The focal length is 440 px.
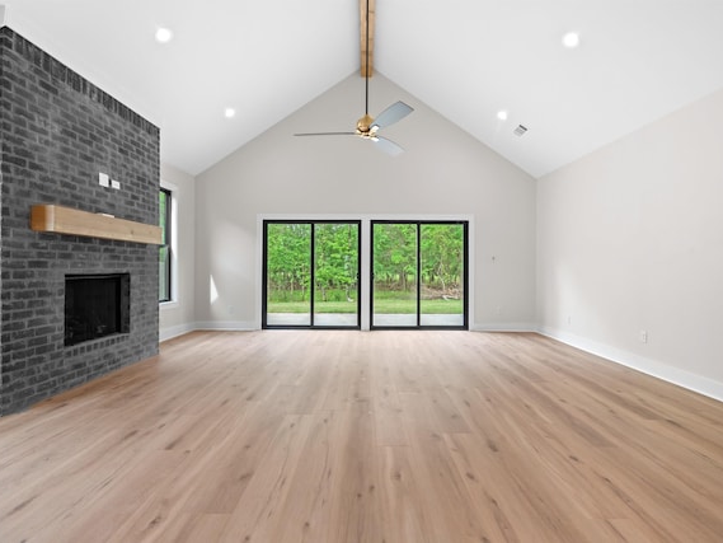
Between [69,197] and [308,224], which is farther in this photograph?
[308,224]

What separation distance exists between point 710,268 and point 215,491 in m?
4.20

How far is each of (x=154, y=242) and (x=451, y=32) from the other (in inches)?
167

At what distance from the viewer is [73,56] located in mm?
3782

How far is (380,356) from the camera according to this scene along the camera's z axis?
5.29m

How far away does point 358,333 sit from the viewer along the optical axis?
711cm

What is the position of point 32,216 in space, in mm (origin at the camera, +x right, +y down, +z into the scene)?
(-2518, -418, 3390)

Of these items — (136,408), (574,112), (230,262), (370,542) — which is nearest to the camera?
(370,542)

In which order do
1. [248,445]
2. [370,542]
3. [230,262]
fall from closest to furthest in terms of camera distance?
[370,542] < [248,445] < [230,262]

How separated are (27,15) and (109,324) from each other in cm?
283

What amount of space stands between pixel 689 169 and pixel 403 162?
14.0 ft

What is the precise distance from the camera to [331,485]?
2.09 metres

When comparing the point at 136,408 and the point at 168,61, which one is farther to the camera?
the point at 168,61

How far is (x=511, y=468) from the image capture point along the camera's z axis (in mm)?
2255

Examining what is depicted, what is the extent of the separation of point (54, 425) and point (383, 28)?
581cm

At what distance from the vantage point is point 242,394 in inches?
143

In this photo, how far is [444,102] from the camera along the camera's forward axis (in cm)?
695

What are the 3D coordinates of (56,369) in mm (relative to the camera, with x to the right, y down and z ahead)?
(-2510, 807, 3644)

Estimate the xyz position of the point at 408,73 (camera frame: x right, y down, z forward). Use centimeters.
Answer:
(74, -310, 683)

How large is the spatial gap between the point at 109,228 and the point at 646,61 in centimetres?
515

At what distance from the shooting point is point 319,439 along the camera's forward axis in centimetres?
266

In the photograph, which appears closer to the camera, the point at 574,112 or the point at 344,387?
the point at 344,387

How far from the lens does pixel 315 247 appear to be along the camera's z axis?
7573 millimetres
